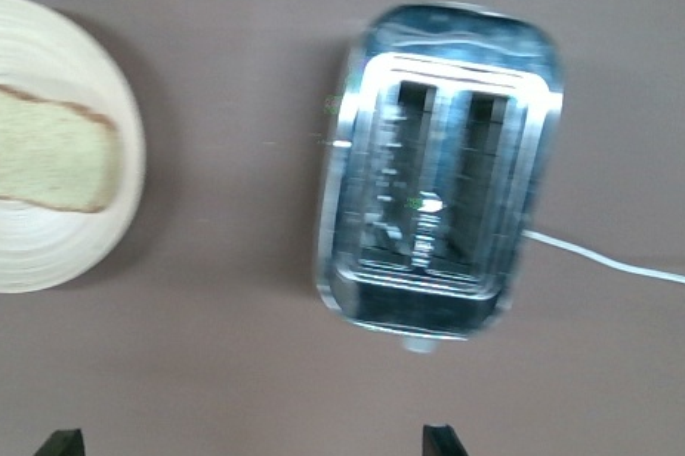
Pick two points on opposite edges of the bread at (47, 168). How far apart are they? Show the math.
Physical size ≈ 11.2 cm
Endpoints: (41, 207), (60, 100)
Size in the image = √((60 − 41)² + (207 − 100)²) = 109 px
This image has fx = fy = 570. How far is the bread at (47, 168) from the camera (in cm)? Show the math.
Distance from the camera = focal length × physical size / size in the image = 570 × 11.2 / 109 = 58.6 cm
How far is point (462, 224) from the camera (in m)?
0.494
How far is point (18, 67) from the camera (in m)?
0.583
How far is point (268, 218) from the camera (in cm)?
61.7
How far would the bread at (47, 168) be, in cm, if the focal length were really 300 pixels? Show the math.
Distance from the camera = focal length × physical size / size in the image = 300 × 11.2 / 109 = 30.8 cm
